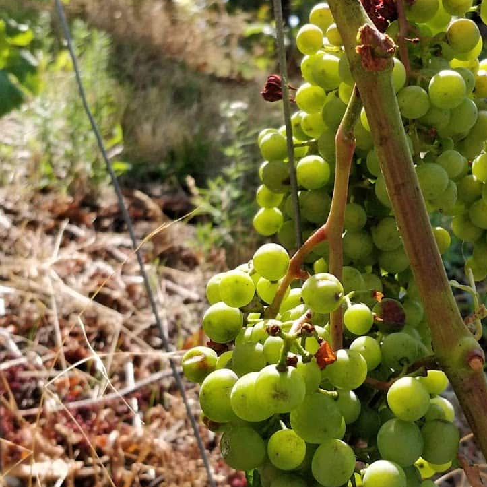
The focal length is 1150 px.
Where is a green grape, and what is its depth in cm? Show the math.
Position in the image: (218, 395)
Edge pixels: (215, 420), (221, 368)
Span in pixels = sqrt((221 - 215)^2 + (420 - 368)^2) = 52 px
True span ≈ 1.7 cm
Depth = focal length * true span / span in pixels = 1150 * 1.7 / 52 = 37.6 cm
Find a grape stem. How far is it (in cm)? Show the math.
Position in the image: (339, 203)
Edge pixels: (333, 350), (355, 87)
Span in pixels = sqrt((355 - 333)^2 + (350 - 87)^2) = 264 px
True span ≈ 8.4 cm
Depth = focal length * true span / span in pixels = 1150 * 8.4 / 264 = 36.6 cm
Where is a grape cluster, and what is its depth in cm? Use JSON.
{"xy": [328, 465], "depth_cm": 34.8}
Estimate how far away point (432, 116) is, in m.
0.397
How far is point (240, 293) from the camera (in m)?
0.382
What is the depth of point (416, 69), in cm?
41.3
